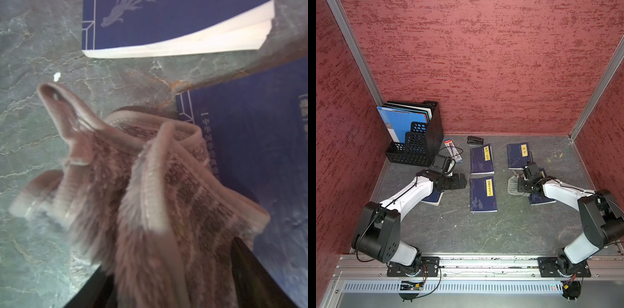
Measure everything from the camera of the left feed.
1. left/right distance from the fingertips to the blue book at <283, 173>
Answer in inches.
Something like 2.5 in right.
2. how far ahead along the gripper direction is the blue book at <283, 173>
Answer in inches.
Something like 1.1 in.
